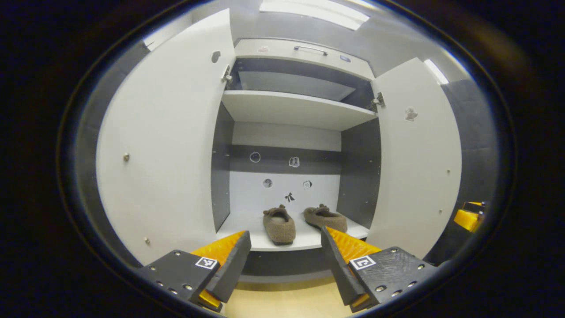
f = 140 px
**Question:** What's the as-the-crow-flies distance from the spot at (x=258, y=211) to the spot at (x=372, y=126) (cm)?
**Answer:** That's roughly 59.7 cm.

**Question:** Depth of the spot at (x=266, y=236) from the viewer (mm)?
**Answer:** 373 mm.

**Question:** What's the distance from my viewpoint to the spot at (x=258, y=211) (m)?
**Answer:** 0.576 m, roughly.

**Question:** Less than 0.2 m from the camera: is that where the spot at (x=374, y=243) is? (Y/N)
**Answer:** N

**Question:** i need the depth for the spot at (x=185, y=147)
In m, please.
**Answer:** Roughly 0.195 m.

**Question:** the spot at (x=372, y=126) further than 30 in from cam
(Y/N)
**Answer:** N

